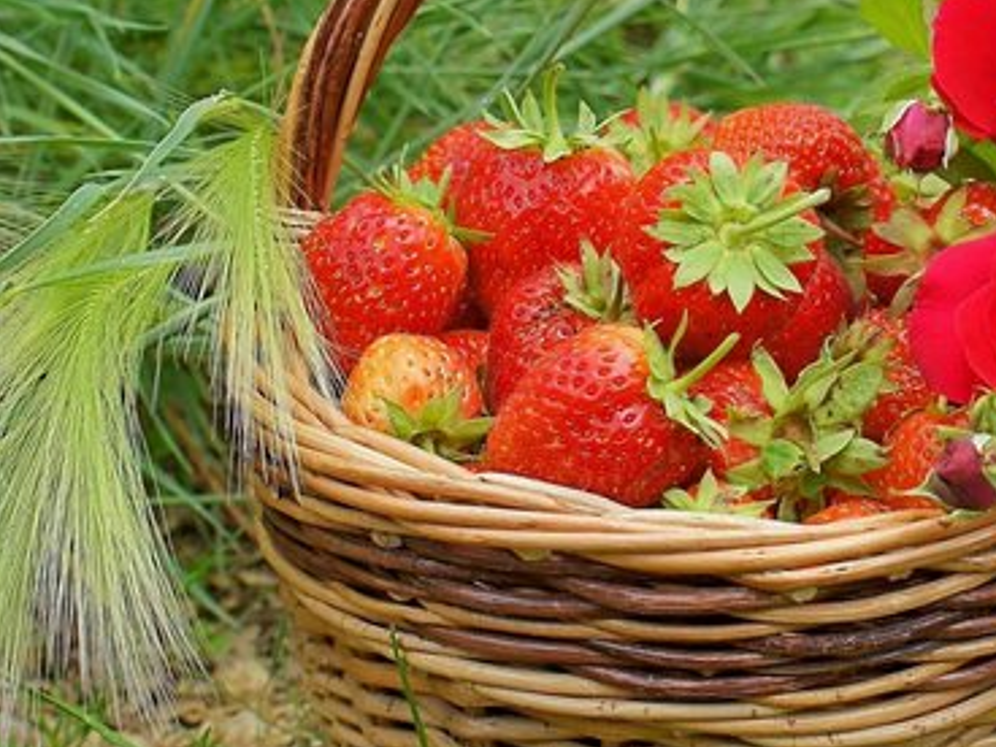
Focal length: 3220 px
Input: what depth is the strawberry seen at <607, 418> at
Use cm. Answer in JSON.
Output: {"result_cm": 59.4}
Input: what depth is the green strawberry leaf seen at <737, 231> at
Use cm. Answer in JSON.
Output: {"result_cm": 60.9}
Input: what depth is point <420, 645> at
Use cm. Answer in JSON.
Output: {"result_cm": 59.6}
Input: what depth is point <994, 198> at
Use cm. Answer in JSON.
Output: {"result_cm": 64.9}
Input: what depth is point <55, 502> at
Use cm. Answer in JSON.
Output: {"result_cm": 58.6}
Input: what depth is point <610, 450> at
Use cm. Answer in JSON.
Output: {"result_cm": 59.6}
